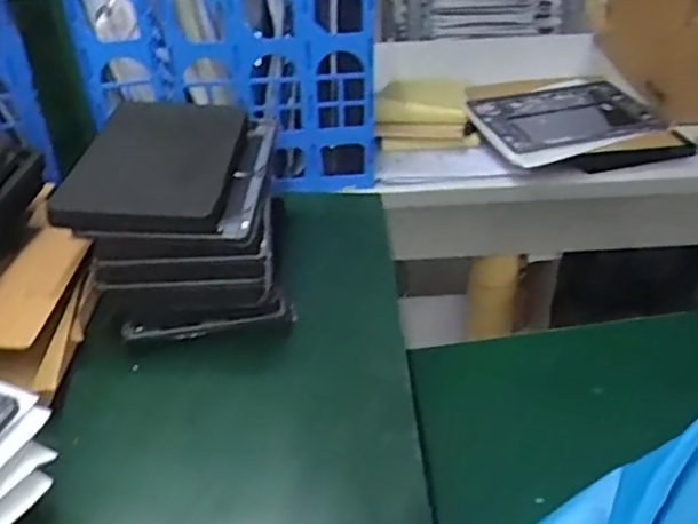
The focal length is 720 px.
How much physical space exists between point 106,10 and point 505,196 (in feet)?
1.89

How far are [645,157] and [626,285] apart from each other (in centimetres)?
32.4

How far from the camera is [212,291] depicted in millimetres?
717

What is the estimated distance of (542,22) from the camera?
2.13 metres

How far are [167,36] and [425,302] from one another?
82.8 centimetres

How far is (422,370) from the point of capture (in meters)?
1.03

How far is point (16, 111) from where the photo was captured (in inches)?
35.27

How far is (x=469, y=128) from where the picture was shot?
104.6 cm

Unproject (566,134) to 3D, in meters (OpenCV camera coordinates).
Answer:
(0.307, -0.180, 1.016)

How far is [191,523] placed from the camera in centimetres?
58.4

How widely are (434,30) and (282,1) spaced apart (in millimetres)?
1307

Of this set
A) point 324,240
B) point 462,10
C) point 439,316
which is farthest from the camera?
point 462,10

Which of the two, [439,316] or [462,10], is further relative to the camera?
[462,10]

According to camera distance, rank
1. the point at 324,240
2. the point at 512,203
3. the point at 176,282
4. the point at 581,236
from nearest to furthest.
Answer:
1. the point at 176,282
2. the point at 324,240
3. the point at 512,203
4. the point at 581,236

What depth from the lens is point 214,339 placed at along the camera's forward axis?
29.08 inches

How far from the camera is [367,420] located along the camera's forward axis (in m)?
0.66

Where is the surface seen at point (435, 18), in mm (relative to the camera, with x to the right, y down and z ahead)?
(245, -690, 2046)

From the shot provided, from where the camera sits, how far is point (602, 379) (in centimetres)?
101.8

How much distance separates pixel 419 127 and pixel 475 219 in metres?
0.16

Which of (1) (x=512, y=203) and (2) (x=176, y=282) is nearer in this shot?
(2) (x=176, y=282)

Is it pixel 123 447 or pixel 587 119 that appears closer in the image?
pixel 123 447

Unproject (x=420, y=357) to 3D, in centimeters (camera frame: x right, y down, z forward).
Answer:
(10.3, 13.8, 103.9)

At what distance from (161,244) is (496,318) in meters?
0.89
